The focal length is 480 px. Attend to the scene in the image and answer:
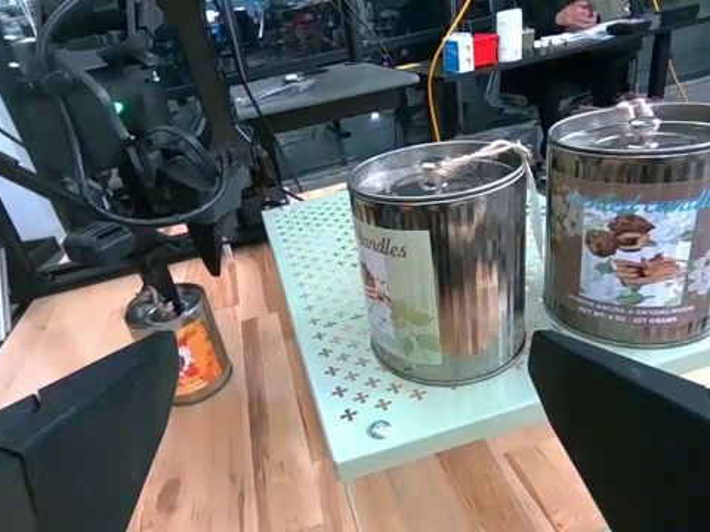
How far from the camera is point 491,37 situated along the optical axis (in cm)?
256.0

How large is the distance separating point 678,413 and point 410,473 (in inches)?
11.71

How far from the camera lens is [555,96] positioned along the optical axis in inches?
118.90

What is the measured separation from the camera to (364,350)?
0.821ft

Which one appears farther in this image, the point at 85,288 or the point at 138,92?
the point at 85,288

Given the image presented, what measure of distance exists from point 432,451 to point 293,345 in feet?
1.04

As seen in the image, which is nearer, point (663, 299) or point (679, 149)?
point (679, 149)

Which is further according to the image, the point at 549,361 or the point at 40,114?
the point at 40,114

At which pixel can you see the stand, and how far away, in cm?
(346, 348), 25.5 cm

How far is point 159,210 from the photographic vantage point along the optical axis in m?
0.38

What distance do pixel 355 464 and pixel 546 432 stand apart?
222 millimetres

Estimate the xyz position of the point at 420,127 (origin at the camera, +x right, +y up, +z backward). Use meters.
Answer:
(0.453, 0.969, -3.413)

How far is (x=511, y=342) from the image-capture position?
0.714 ft

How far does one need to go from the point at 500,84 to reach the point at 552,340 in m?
3.43

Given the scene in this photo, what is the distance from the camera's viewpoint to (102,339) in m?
0.57

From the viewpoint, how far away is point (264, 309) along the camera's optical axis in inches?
22.57

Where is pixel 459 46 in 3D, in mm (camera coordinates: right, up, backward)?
(535, 1140, -2537)

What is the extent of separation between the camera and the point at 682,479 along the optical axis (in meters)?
0.07
